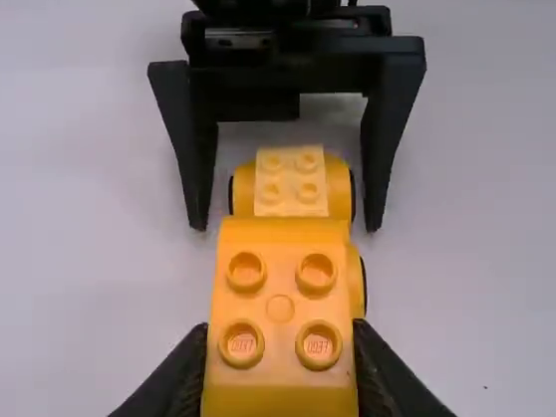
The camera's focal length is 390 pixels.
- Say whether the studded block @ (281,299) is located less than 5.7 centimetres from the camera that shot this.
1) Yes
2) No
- 2
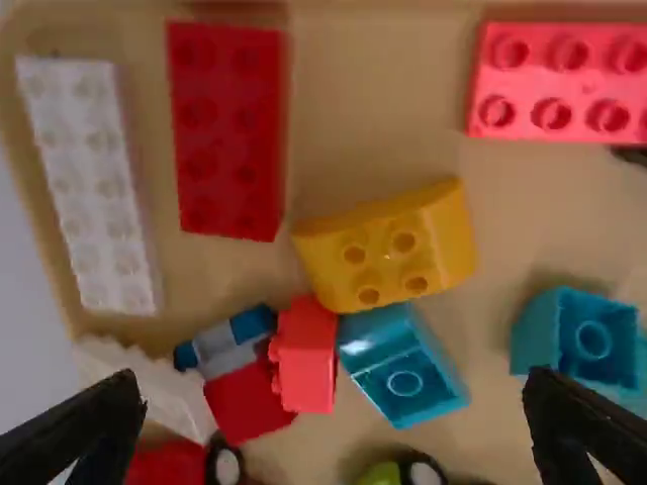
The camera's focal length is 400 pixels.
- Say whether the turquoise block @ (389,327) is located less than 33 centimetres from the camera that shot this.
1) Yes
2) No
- 1
